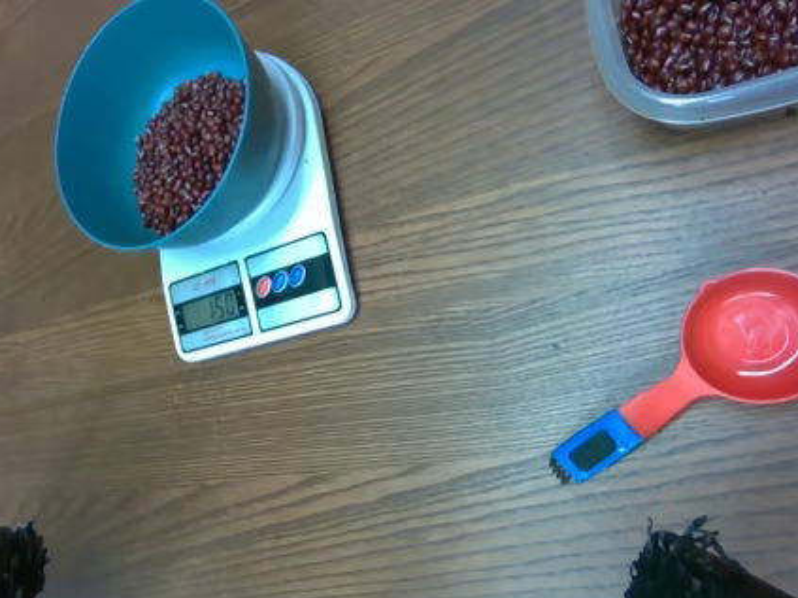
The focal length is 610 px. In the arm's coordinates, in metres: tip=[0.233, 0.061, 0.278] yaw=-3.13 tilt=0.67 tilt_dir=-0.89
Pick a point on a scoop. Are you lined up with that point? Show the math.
Scoop: pixel (744, 349)
Spot straight below the gripper: (565, 436)
Error right in the image ≈ 0.088 m
Error up in the image ≈ 0.047 m
Image right, in the arm's axes = (cos(yaw), sin(yaw)) = (cos(-3.13), sin(-3.13)) = (-1.000, -0.012)
Image up, in the arm's axes = (-sin(yaw), cos(yaw)) = (0.012, -1.000)
Move = error right × image right + error up × image up = 0.088 × (-1.000, -0.012) + 0.047 × (0.012, -1.000) = (-0.087, -0.048) m
Goal = tip + move = (0.233, 0.061) + (-0.087, -0.048) = (0.146, 0.013) m
Distance to move = √((-0.087)² + (-0.048)²) = 0.099 m
Lined up (within 0.02 m)? 0.099 ≥ 0.02, so no
